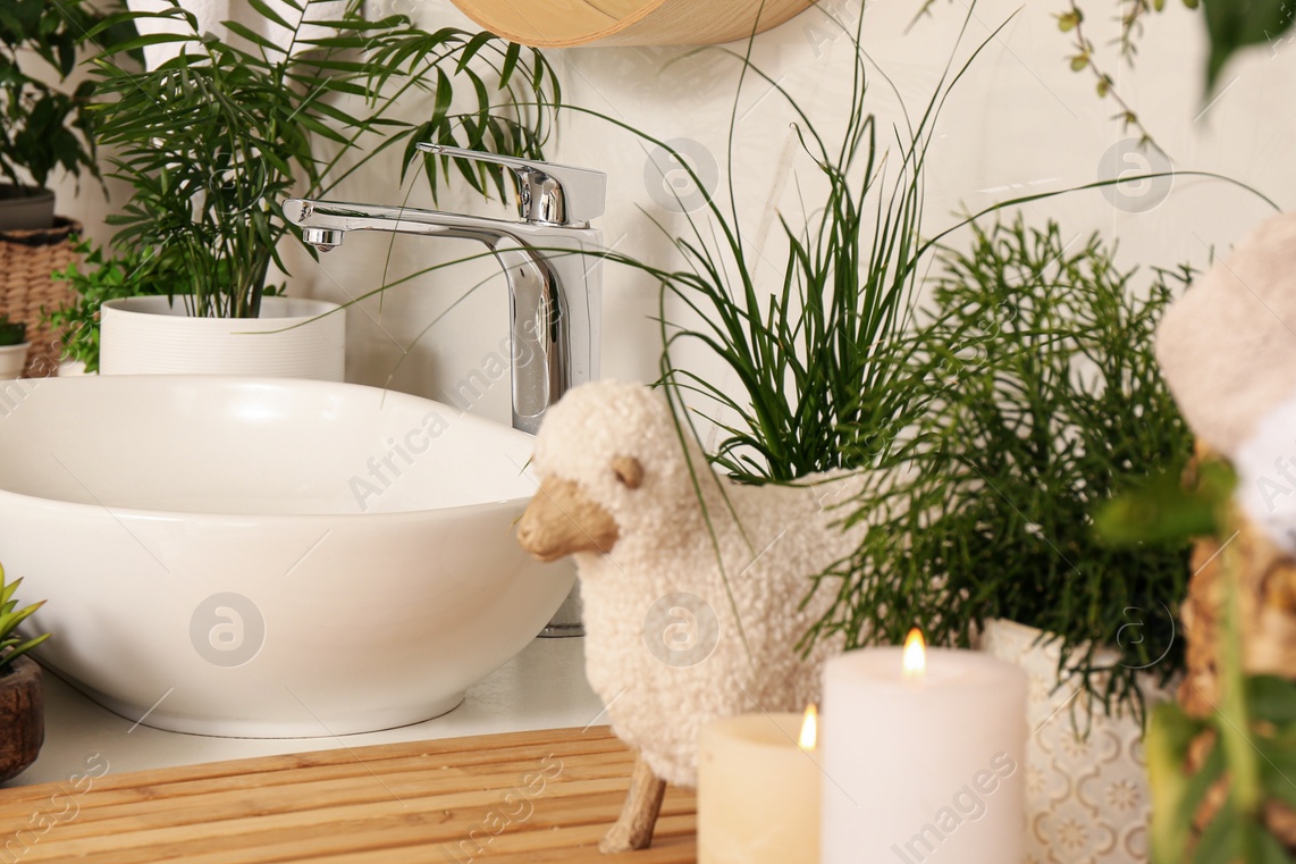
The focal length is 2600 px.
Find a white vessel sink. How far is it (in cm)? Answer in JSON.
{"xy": [228, 539], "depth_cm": 124.8}
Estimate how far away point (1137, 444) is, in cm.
104.9
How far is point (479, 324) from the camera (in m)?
1.86
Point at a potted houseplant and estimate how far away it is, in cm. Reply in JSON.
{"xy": [1038, 542], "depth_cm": 106.3}
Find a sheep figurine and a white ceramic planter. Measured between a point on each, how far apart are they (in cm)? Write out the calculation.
Sheep figurine: pixel (678, 579), depth ≈ 111.7 cm
White ceramic planter: pixel (1084, 797), depth ≈ 103.2 cm
Gap across the image ≈ 17.4 cm
Depth gap = 111.7 - 103.2 = 8.5 cm
Straight-line distance = sqrt(gap across the image^2 + depth gap^2) = sqrt(17.4^2 + 8.5^2) = 19.4 cm
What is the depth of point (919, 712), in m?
0.94
